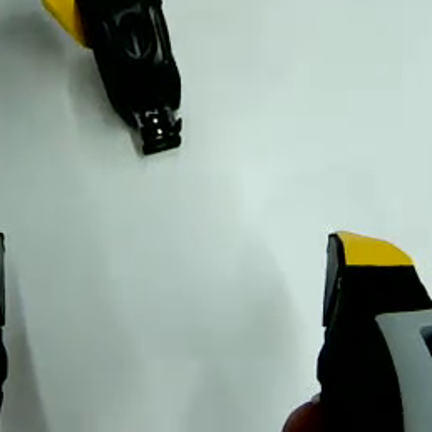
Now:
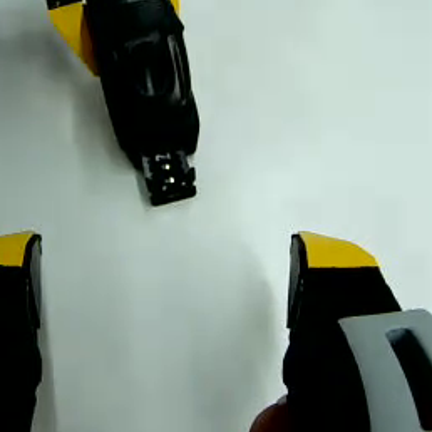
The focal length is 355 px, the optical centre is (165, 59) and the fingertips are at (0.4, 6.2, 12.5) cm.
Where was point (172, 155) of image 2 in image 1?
[159, 110]
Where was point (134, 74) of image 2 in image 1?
[123, 40]
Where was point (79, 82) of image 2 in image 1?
[72, 57]
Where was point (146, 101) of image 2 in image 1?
[134, 62]
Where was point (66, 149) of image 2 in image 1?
[64, 118]
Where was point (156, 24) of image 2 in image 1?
out of view
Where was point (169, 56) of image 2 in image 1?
[151, 23]
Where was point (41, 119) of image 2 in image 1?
[37, 95]
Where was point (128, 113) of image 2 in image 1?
[118, 76]
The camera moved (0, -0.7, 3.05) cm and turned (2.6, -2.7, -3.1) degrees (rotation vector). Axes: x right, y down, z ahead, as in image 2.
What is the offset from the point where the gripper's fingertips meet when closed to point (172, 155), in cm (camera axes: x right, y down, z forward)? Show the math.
In image 1: (159, 110)
Lens distortion: too large to triangulate
Estimated depth ≈ 17.6 cm
Right of the camera ≈ 0.4 cm
Down from the camera ≈ 4.9 cm
From the fingertips = (right, down, depth) - fingertips = (0.4, 4.9, 17.6) - (0.4, 6.2, 12.5) = (0.0, -1.3, 5.1) cm
Between the fingers? no
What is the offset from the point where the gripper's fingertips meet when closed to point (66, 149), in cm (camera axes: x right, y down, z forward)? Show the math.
In image 1: (64, 118)
Lens distortion: too large to triangulate
Estimated depth ≈ 19.9 cm
Right of the camera ≈ -5.8 cm
Down from the camera ≈ 5.3 cm
From the fingertips = (right, down, depth) - fingertips = (-5.8, 5.3, 19.9) - (0.4, 6.2, 12.5) = (-6.2, -0.9, 7.4) cm
Between the fingers? no
